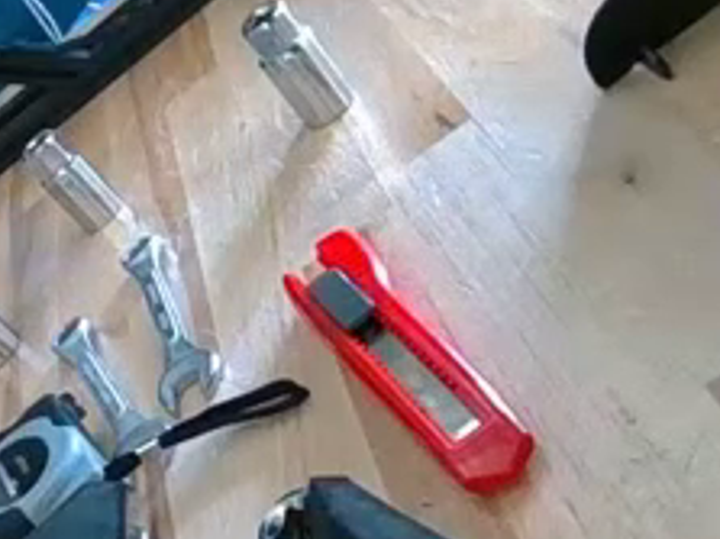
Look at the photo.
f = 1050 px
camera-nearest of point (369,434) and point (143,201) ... point (369,434)
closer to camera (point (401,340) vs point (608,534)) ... point (608,534)
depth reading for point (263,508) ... 344 mm
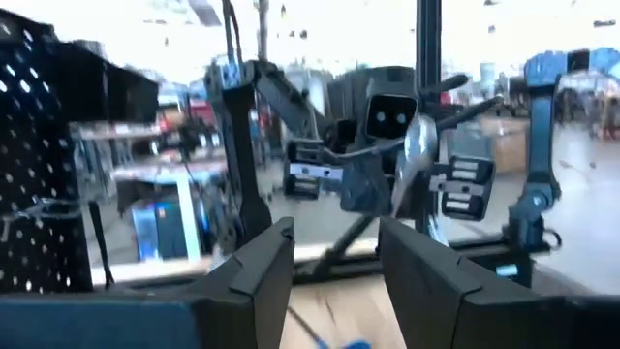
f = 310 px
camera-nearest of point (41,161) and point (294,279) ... point (41,161)
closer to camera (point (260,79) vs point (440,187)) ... point (440,187)
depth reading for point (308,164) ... 294 mm
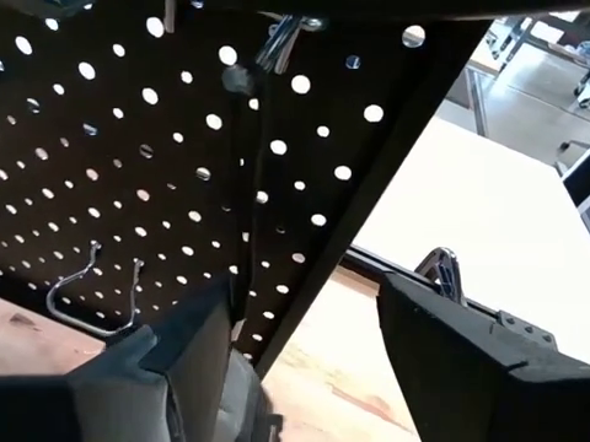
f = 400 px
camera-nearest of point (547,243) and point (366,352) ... point (366,352)
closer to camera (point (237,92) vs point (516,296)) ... point (237,92)
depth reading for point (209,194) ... 167 mm
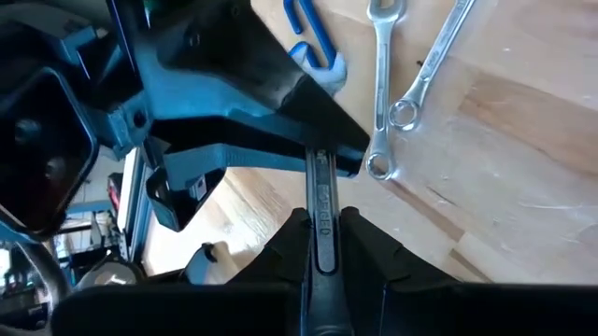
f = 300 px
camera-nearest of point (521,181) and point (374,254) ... point (374,254)
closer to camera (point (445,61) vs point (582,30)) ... point (582,30)
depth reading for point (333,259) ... 93 mm
